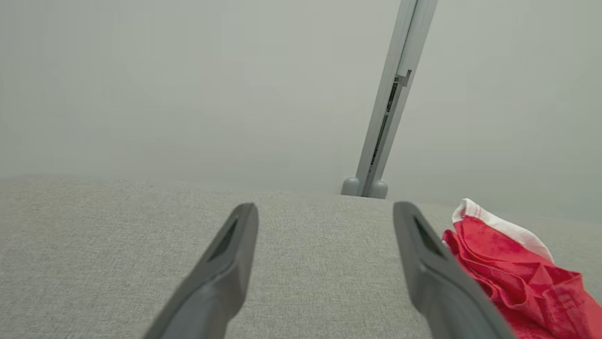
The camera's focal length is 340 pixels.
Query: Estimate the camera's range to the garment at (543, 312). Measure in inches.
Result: I'd say 8.5 in.
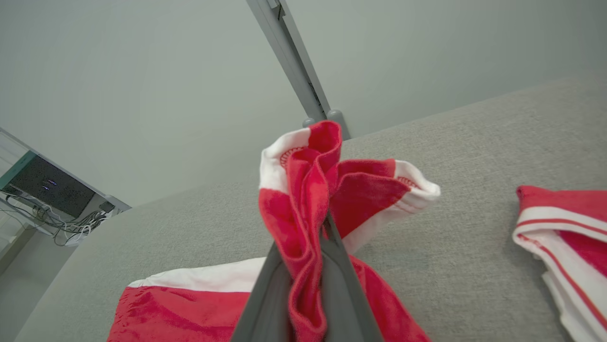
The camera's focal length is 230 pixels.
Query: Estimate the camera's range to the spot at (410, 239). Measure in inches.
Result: I'd say 7.1 in.
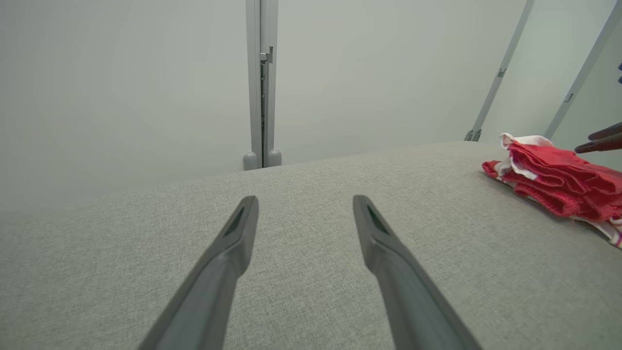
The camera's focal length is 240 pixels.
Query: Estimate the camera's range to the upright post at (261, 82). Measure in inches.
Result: I'd say 23.6 in.
